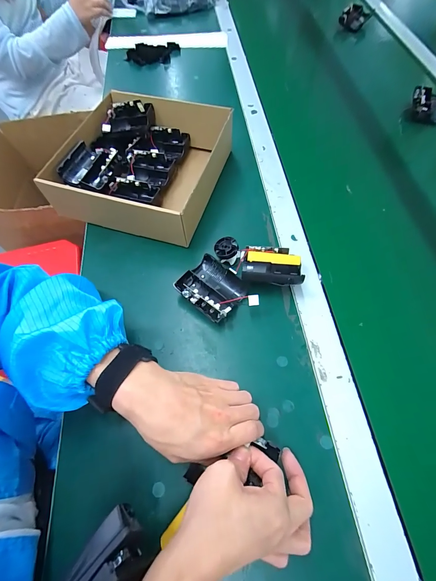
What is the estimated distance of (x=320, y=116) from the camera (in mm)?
1097

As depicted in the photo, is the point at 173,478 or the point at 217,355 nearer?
the point at 173,478

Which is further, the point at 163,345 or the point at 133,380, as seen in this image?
the point at 163,345

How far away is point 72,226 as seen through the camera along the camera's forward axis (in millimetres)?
797

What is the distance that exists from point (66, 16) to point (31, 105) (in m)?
0.278

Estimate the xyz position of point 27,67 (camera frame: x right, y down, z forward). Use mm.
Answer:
(-557, -649, 819)

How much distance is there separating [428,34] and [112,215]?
3.874 feet

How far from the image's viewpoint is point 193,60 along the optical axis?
700 mm

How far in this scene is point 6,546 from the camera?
21.8cm

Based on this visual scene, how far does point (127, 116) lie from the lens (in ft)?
1.629

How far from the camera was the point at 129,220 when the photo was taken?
410 millimetres

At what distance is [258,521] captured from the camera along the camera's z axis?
0.203m

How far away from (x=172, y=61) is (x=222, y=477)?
845 millimetres

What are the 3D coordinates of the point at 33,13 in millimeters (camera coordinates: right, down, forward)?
(-549, -824, 836)

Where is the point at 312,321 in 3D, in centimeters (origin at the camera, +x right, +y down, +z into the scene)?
(12.4, 4.1, 36.9)

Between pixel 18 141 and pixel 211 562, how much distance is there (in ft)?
4.204

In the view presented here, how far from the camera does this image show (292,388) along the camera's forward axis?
1.094 ft

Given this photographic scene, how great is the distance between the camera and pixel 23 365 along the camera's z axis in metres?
0.244

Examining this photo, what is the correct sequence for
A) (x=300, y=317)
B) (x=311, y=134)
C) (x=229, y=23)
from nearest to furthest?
(x=300, y=317)
(x=229, y=23)
(x=311, y=134)

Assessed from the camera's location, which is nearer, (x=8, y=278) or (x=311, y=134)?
(x=8, y=278)

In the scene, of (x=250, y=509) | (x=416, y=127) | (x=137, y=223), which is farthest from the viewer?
(x=416, y=127)

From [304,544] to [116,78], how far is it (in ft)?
3.081

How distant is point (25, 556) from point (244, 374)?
0.826 feet
